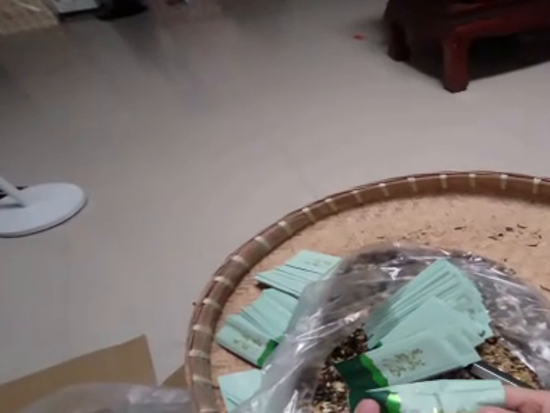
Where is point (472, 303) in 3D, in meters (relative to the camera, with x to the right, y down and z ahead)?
(0.196, 0.126, 0.398)

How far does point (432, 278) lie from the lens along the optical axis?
0.417 metres

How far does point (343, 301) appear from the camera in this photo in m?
0.456

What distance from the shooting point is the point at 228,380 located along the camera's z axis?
1.809 feet

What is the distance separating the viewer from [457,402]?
26.3 centimetres

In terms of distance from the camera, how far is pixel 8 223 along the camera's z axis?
1.884 meters

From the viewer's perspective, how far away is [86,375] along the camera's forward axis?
74.7cm

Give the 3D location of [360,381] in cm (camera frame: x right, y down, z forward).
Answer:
(7.9, 22.8, 39.6)

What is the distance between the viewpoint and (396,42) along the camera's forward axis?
93.62 inches

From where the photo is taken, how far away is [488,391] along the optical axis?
262 millimetres

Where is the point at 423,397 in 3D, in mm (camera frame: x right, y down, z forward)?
(102, 181, 275)

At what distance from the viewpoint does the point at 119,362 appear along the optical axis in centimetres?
76.7
